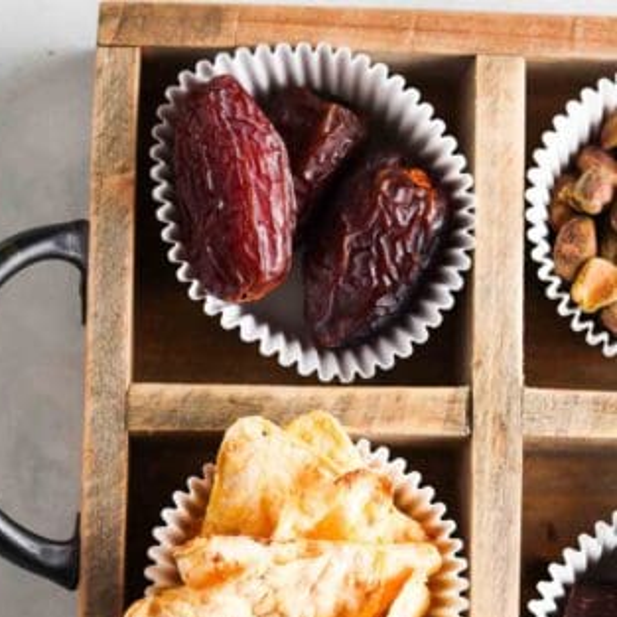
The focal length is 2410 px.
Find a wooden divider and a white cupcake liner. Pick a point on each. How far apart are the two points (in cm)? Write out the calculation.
Wooden divider: at (495, 428), depth ≈ 50.6 cm
White cupcake liner: at (288, 300), depth ≈ 52.8 cm
Difference in the image plane ≈ 5.2 cm
Depth difference = 52.8 - 50.6 = 2.2 cm
Straight-line distance = sqrt(difference in the image plane^2 + depth difference^2) = sqrt(5.2^2 + 2.2^2) = 5.6 cm
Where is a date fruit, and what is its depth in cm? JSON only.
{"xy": [233, 192], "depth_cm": 49.5}
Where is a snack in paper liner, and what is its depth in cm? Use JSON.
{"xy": [304, 590], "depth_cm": 49.0}
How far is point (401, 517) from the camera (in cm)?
50.5
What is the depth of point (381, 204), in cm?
50.6
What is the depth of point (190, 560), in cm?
48.7
